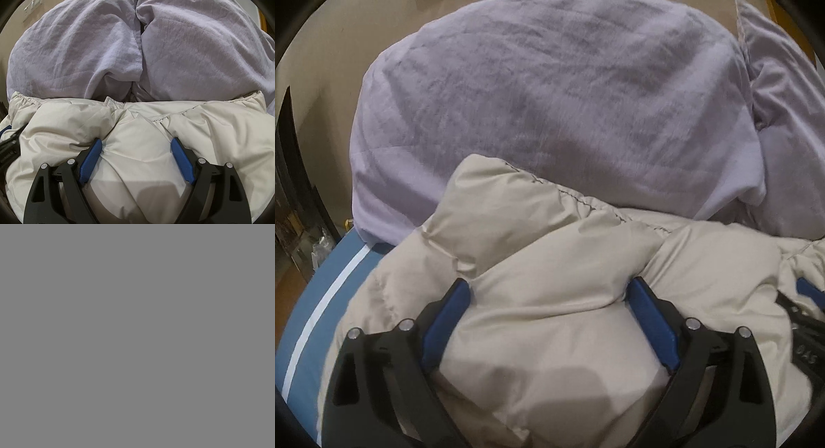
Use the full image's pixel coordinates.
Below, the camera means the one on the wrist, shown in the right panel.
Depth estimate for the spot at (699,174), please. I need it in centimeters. approximately 15.4 centimeters
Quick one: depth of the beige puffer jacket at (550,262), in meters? approximately 0.108 meters
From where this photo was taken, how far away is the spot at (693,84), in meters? approximately 0.124 meters
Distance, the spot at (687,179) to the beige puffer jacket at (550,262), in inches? approximately 5.7 inches
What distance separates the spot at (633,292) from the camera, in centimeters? approximately 10.5 centimeters
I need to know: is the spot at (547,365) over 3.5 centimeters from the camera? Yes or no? yes
